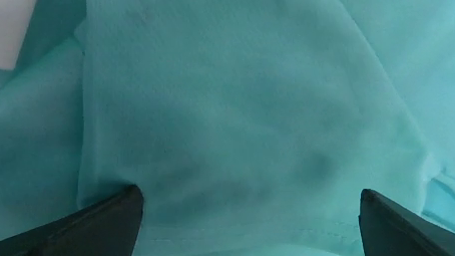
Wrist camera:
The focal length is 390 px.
does the cloth at <257, 65> sit within 1.8 cm of the gripper's straight-ahead line?
=> No.
Would 6 cm of travel straight ahead put the fingertips short of the cloth at <257, 65>?
=> No.
